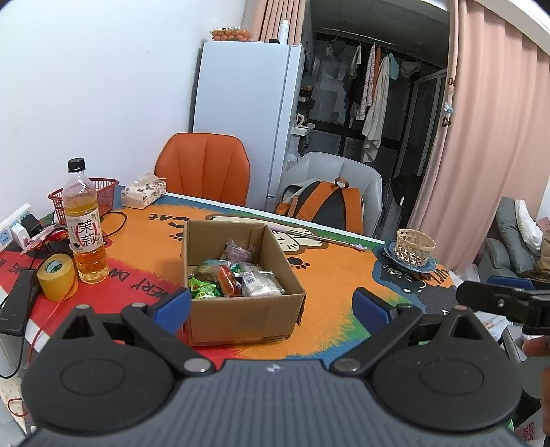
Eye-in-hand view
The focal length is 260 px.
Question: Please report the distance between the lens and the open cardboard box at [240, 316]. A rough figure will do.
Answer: ~309 mm.

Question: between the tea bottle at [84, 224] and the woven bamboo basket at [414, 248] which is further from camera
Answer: The woven bamboo basket.

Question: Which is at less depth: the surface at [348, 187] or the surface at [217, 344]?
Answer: The surface at [217, 344].

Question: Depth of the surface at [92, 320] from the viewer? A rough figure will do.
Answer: ~71 mm.

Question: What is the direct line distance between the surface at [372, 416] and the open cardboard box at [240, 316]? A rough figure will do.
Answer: ~284 mm.

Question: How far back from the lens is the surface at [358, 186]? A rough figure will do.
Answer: ~1065 mm.

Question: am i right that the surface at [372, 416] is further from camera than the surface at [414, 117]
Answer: No.

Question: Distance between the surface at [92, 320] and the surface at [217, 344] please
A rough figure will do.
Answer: ~289 mm.

